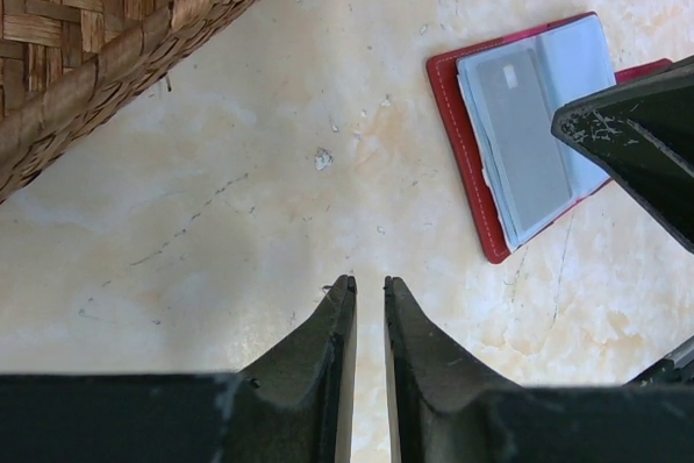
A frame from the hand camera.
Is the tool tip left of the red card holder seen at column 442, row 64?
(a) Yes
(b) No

(a)

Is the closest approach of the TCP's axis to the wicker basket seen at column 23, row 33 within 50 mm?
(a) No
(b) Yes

(a)

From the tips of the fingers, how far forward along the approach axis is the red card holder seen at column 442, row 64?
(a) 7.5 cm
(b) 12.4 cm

(b)

